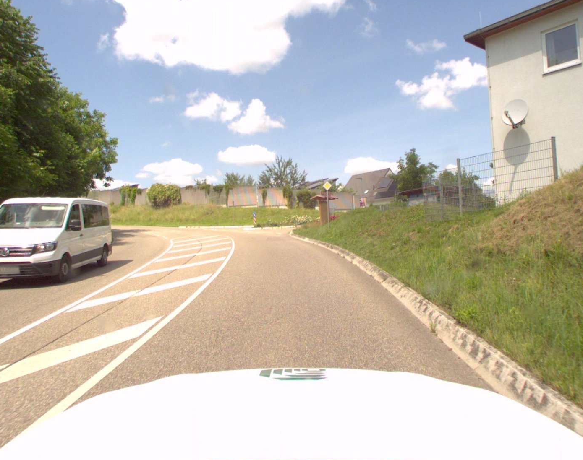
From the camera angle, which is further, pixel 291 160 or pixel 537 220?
pixel 291 160

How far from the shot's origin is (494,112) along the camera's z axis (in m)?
12.6

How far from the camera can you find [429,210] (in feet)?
49.6

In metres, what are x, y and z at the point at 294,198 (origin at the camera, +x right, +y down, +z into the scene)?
(0.35, -4.74, 61.16)

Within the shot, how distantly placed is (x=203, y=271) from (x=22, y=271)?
4.59 m

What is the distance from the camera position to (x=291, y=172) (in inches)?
2591

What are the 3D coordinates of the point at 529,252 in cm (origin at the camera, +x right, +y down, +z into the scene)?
(354, 32, 610)

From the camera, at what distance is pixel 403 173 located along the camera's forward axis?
148 feet

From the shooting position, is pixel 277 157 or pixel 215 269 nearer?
pixel 215 269

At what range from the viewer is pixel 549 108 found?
11.5m

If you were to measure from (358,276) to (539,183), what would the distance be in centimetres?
620

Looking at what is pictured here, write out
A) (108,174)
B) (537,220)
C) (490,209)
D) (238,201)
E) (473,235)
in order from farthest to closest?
(238,201) > (108,174) > (490,209) > (473,235) > (537,220)

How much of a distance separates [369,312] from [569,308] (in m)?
2.99

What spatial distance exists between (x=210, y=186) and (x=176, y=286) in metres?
59.4

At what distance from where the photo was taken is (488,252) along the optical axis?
7.20 meters

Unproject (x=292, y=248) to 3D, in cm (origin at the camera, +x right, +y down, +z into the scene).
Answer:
(5, 84, 1972)

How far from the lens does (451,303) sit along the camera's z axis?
5.79 m

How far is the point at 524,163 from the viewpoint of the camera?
12.0m

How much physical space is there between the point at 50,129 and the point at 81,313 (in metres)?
21.1

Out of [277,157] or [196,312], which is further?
[277,157]

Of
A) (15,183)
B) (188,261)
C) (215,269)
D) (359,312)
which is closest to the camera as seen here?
(359,312)

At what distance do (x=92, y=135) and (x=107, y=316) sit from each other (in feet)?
138

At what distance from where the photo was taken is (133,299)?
814cm
